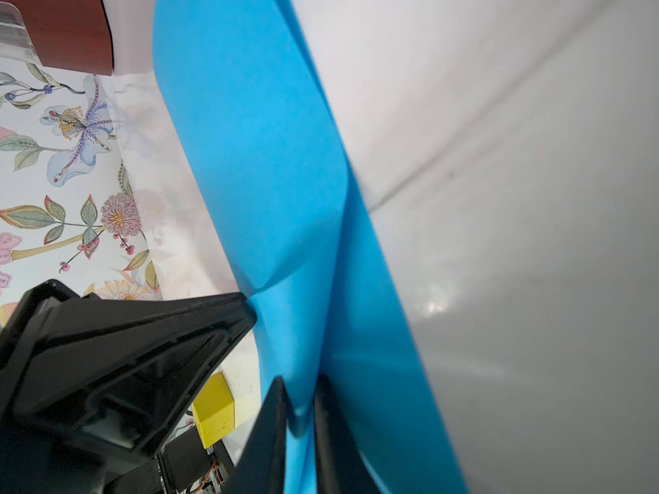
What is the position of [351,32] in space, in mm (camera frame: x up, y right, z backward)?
(35, 4, -48)

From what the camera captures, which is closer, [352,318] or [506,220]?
[506,220]

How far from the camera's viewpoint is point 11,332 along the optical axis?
0.106 meters

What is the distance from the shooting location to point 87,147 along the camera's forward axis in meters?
0.501

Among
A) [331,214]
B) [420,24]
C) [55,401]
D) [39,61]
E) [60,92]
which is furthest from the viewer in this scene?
[60,92]

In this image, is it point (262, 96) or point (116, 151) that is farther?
point (116, 151)

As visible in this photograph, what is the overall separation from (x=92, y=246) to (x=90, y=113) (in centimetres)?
25.5

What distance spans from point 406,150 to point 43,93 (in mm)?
726

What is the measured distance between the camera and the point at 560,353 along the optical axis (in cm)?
4.2

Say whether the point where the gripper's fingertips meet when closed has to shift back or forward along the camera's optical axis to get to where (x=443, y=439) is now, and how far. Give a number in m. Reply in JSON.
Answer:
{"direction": "back", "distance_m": 0.033}

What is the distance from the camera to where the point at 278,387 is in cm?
8.5

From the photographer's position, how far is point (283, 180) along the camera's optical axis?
0.073 meters

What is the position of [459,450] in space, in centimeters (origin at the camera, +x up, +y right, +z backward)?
(-3.8, 2.5, -6.0)

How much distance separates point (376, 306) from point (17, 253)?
713mm

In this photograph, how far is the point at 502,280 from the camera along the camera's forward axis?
44mm

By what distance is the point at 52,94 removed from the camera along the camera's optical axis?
455mm

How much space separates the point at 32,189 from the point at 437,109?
71.5cm

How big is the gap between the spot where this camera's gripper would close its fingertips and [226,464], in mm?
379

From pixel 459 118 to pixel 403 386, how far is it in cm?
5.4

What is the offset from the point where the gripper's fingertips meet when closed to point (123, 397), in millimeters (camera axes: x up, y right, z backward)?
(-12, -73, -12)

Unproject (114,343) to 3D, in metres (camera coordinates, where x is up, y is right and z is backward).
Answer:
(-0.035, -0.083, -0.099)

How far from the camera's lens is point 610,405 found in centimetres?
4.0

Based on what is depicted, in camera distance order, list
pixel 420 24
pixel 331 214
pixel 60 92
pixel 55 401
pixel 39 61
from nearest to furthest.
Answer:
1. pixel 420 24
2. pixel 331 214
3. pixel 55 401
4. pixel 39 61
5. pixel 60 92

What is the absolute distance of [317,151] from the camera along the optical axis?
0.061 metres

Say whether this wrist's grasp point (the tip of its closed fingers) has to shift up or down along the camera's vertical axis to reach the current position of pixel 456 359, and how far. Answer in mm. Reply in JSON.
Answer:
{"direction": "up", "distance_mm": 27}

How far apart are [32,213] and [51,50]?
1.279 ft
